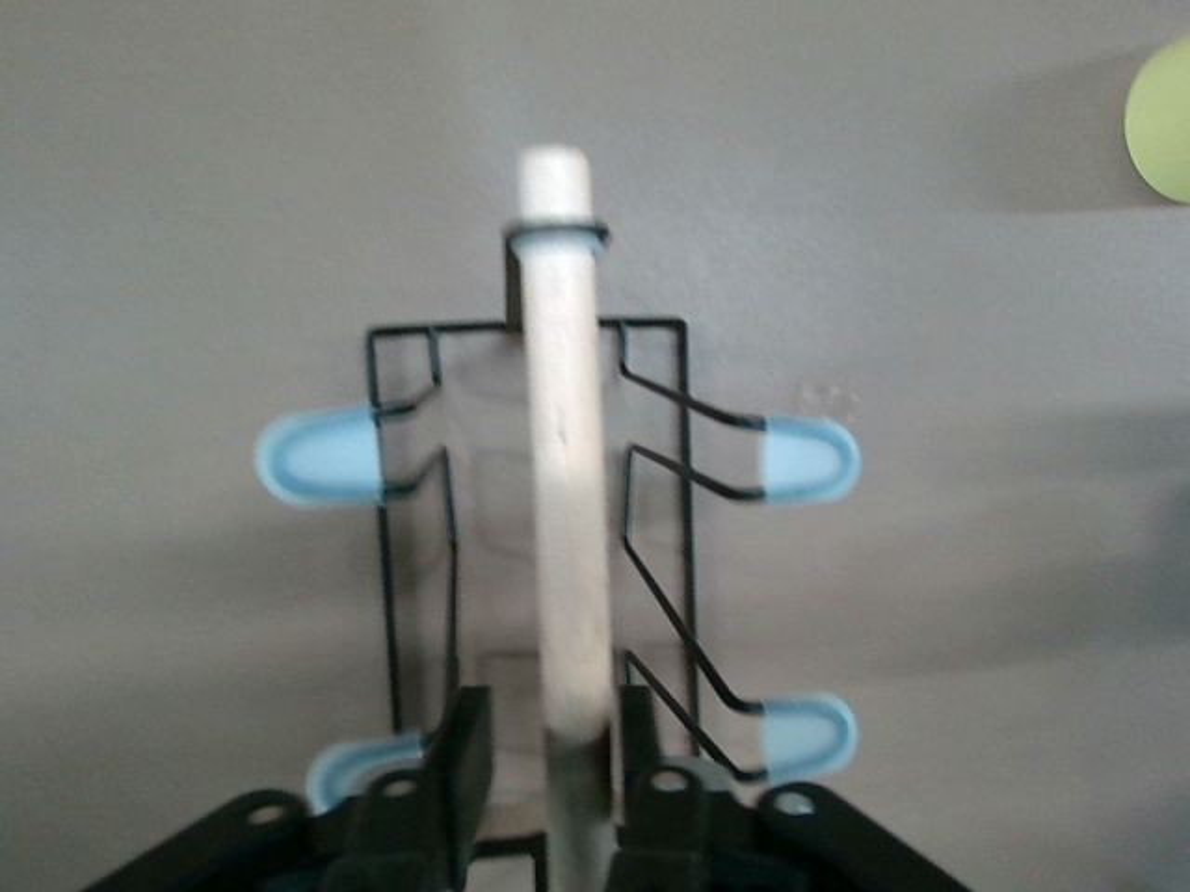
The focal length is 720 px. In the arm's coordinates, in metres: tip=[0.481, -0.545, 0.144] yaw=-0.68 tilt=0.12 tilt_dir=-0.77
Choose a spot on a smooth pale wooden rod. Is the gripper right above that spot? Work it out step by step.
Smooth pale wooden rod: pixel (564, 465)
Going straight down, the gripper lands at: (555, 726)
Offset right in the picture: about 0.003 m
Offset up in the picture: about 0.062 m
Picture right, in the arm's axes = (cos(yaw), sin(yaw)) = (cos(-0.68), sin(-0.68)) = (0.778, -0.629)
Picture up, in the arm's axes = (-sin(yaw), cos(yaw)) = (0.629, 0.778)
Move = offset right * picture right + offset up * picture up = 0.003 * (0.778, -0.629) + 0.062 * (0.629, 0.778) = (0.041, 0.046) m
Target = tip + move = (0.481, -0.545) + (0.041, 0.046) = (0.522, -0.499) m
Length of the move = sqrt(0.041^2 + 0.046^2) = 0.062 m
Lined up (within 0.02 m)? 0.062 >= 0.02, so no
